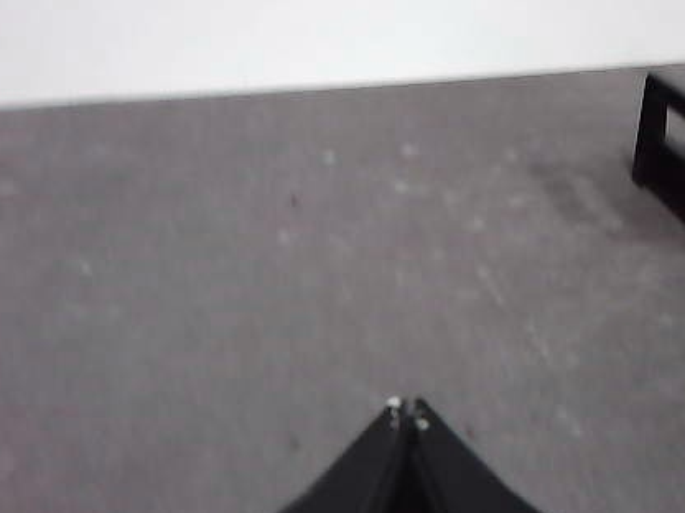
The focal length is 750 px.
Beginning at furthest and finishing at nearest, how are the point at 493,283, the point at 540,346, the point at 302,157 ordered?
the point at 302,157 → the point at 493,283 → the point at 540,346

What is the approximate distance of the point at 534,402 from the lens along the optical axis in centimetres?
32.6

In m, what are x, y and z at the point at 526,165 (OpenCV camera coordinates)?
(0.141, -0.070, 0.566)

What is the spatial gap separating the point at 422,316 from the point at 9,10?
55.3cm

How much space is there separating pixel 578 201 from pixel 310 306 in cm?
21.5

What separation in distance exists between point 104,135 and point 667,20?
581 mm

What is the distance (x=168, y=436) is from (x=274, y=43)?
526mm

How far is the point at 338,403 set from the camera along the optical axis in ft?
1.10

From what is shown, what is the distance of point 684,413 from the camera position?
312 millimetres

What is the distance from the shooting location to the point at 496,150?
23.49 inches

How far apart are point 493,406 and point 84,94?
1.952 ft

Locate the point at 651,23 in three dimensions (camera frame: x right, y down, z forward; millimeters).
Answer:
(328, -249, 780)

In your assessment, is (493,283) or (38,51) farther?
(38,51)

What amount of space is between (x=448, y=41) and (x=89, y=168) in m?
0.38

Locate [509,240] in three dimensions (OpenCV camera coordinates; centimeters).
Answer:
(10.5, -1.0, 46.2)

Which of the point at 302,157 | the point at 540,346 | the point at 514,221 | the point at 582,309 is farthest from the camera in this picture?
the point at 302,157

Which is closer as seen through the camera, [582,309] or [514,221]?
[582,309]

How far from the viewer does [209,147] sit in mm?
636

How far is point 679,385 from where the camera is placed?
328 mm

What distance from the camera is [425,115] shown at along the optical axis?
0.68m

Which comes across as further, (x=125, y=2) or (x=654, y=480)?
(x=125, y=2)

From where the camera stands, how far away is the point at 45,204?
1.792ft

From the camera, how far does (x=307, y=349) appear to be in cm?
37.3
